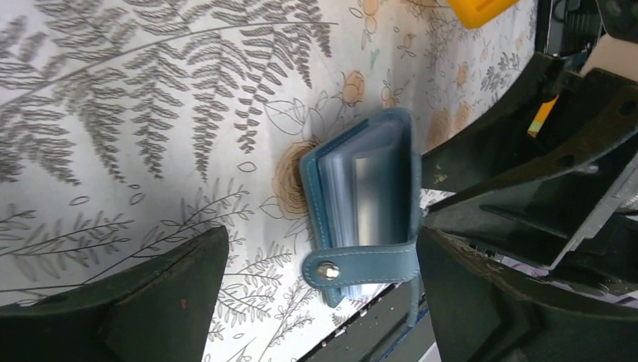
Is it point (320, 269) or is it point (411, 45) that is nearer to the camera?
point (320, 269)

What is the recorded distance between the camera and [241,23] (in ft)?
0.456

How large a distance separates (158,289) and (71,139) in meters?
0.055

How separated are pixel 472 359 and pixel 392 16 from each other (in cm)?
18.1

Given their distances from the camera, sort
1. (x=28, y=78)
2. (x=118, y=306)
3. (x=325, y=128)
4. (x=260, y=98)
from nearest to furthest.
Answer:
(x=118, y=306), (x=28, y=78), (x=260, y=98), (x=325, y=128)

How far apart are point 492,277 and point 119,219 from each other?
118mm

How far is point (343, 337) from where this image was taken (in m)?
0.244

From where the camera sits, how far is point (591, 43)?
410 mm

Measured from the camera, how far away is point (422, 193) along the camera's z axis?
282 mm

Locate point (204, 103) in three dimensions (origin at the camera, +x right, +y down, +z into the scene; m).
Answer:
(-0.043, -0.029, 0.135)

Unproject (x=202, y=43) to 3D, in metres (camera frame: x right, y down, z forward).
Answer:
(-0.042, -0.049, 0.130)

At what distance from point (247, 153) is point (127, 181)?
4.8 centimetres

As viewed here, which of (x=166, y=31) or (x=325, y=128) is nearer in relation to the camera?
(x=166, y=31)

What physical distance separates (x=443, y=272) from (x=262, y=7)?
0.398 ft

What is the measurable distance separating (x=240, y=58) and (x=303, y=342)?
0.535 feet

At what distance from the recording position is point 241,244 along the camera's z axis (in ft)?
0.531

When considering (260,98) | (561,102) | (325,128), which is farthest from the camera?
(561,102)

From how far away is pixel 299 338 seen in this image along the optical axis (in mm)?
209

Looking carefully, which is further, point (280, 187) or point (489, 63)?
point (489, 63)

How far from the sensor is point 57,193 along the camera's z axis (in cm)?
10.8

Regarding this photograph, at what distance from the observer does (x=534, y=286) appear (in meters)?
0.084

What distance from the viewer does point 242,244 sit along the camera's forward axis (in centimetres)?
16.3

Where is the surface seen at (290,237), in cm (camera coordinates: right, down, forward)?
(-1.5, 2.9, 18.4)
